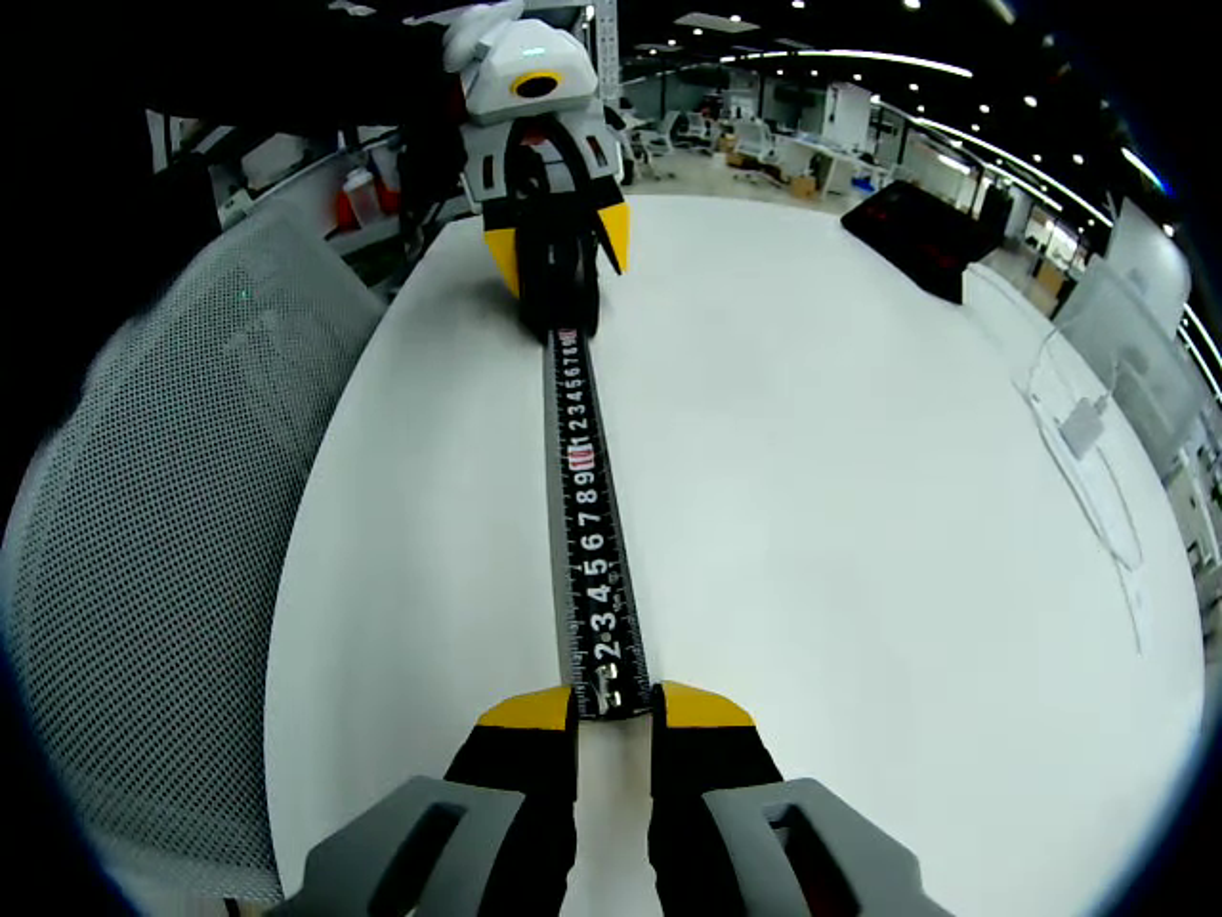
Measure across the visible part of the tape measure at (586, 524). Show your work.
Actual span ≈ 2.6 cm
Endpoints: (551, 530), (617, 519)
Span in the image = √((617 - 551)² + (530 - 519)²) = 67 px
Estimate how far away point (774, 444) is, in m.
0.181
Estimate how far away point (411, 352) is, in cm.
23.6
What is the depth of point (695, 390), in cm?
20.3
